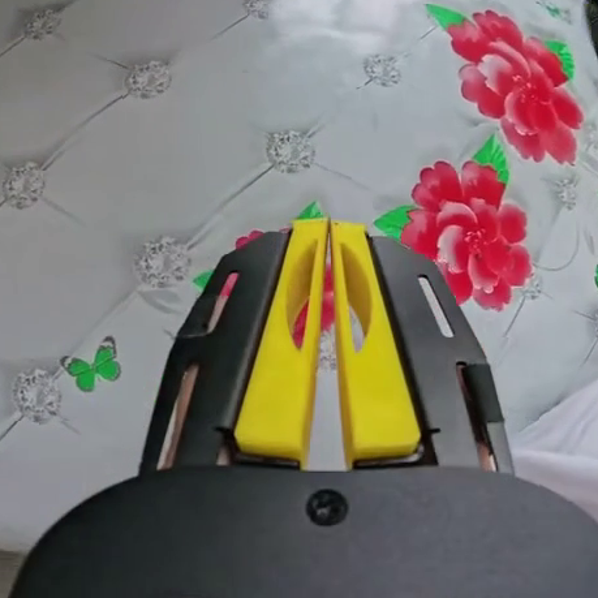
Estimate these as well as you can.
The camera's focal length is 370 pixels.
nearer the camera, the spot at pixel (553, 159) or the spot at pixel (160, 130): spot at pixel (160, 130)
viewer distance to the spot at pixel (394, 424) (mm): 69
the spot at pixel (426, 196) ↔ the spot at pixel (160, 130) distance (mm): 187
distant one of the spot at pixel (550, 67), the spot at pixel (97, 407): spot at pixel (550, 67)
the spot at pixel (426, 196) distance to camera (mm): 243
